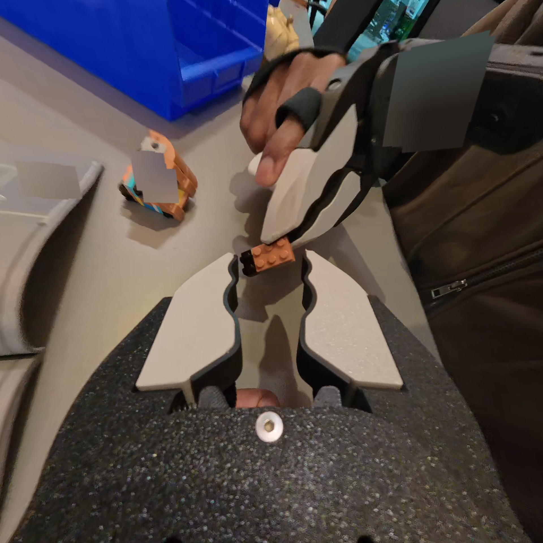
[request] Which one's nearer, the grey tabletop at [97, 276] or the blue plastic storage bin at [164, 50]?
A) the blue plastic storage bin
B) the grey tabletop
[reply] B
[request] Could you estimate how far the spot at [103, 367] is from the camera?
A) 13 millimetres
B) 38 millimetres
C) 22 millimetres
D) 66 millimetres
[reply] D
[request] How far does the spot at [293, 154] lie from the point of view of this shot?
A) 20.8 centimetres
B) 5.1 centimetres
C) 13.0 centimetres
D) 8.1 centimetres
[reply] C
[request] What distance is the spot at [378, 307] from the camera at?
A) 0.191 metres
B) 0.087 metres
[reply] B
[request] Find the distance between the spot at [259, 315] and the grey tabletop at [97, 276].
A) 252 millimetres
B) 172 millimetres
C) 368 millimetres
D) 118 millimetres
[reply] D
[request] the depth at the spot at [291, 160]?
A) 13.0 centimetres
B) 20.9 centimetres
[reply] A
